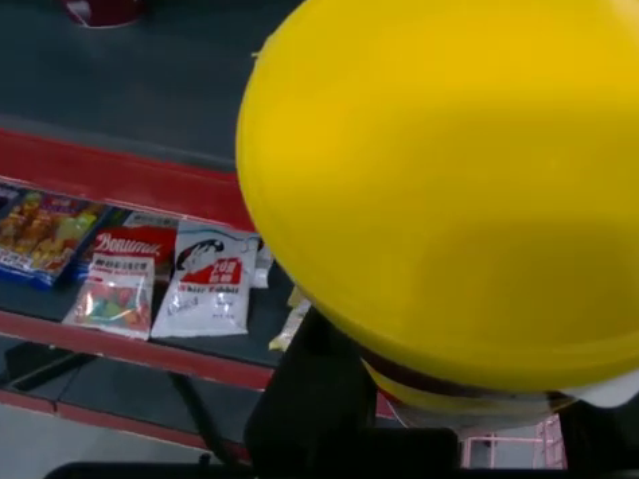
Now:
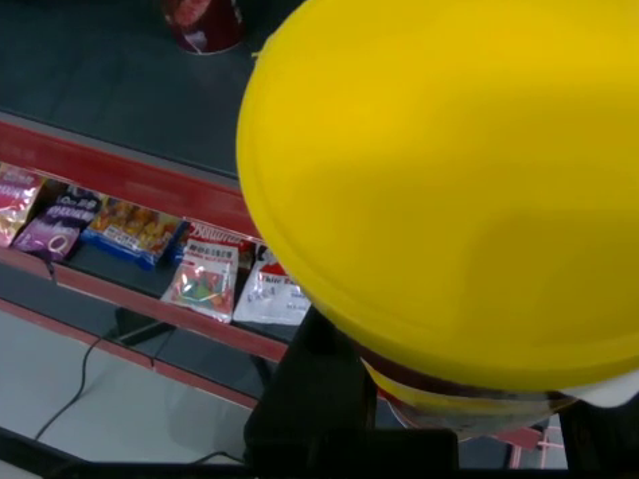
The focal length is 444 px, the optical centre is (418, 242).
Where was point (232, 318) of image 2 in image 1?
[149, 334]
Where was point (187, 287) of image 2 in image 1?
[94, 306]
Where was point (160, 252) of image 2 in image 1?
[59, 270]
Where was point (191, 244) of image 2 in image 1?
[97, 258]
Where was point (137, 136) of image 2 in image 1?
[17, 109]
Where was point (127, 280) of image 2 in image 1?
[17, 305]
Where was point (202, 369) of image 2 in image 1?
[118, 405]
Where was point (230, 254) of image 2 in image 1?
[145, 266]
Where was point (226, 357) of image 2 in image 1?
[147, 388]
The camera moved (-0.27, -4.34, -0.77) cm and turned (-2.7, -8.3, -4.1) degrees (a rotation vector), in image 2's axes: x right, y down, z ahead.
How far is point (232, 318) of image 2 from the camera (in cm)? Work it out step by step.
Match in image 1: (149, 334)
Lens distortion: small
Without the rotation = (149, 334) rotated by (2.7, 8.3, 4.1) degrees = (227, 291)
Disparity in y = 291 - 318 = -27 px
Pixels from centre = 291 - 242 = 49 px
Depth = (focal length * move down - pixels from centre * move ahead) / disparity = (444 * (-4.34) - 49 * (-0.77)) / (-27) = (-1926.96 - (-37.73)) / (-27) = -1889.23 / (-27) = 70.0 cm
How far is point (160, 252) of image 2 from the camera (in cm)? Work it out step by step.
Match in image 1: (59, 270)
Lens distortion: small
Without the rotation = (59, 270) rotated by (2.7, 8.3, 4.1) degrees = (155, 226)
Disparity in y = 226 - 252 = -26 px
Pixels from centre = 226 - 242 = -16 px
Depth = (focal length * move down - pixels from centre * move ahead) / disparity = (444 * (-4.34) - (-16) * (-0.77)) / (-26) = (-1926.96 - 12.32) / (-26) = -1939.28 / (-26) = 74.6 cm
